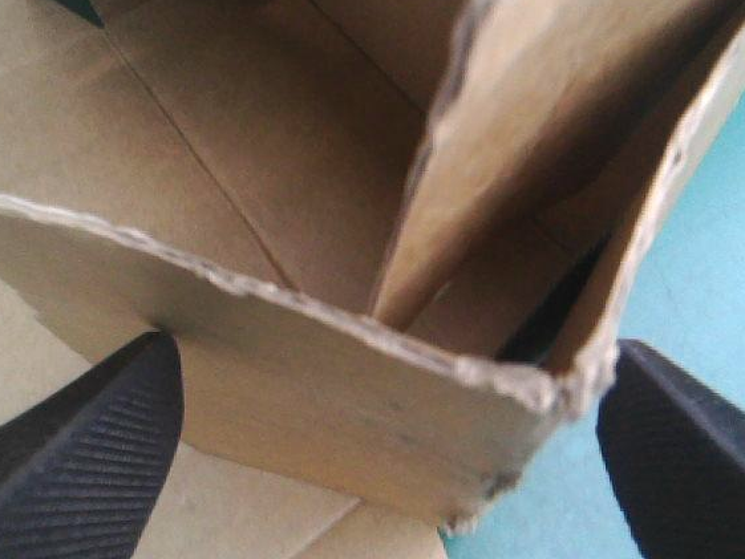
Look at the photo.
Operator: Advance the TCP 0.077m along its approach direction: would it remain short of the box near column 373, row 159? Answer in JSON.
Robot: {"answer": true}
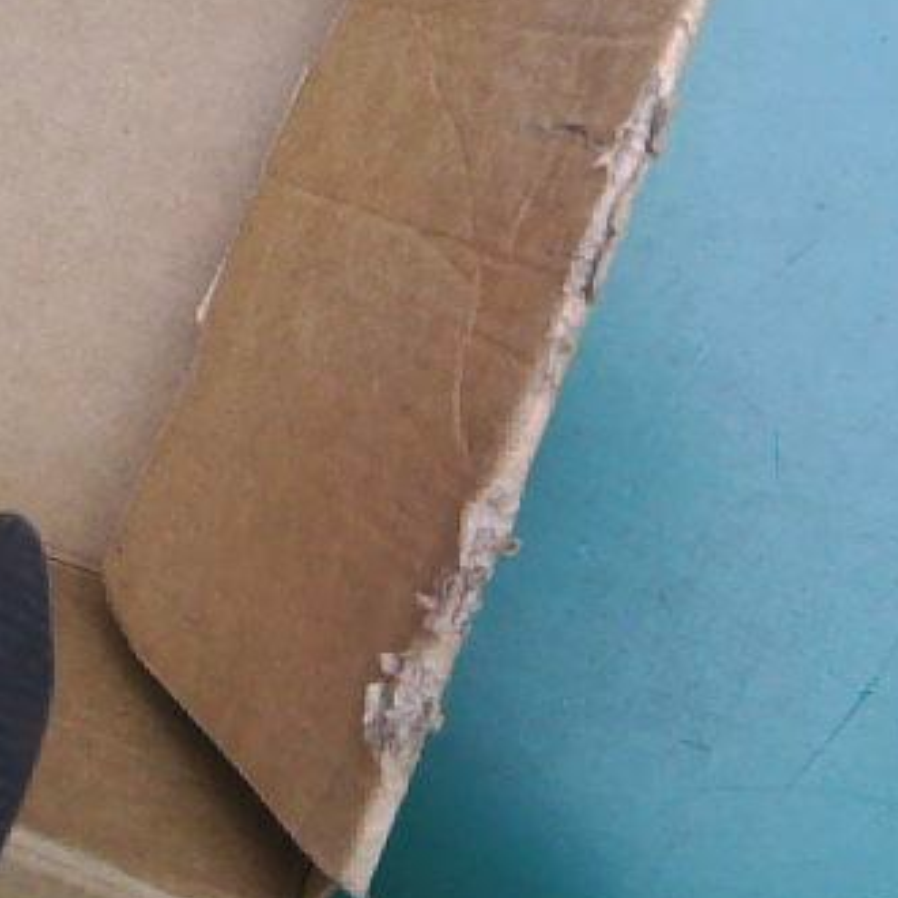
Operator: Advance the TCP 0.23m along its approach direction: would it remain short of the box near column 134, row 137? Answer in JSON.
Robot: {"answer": false}
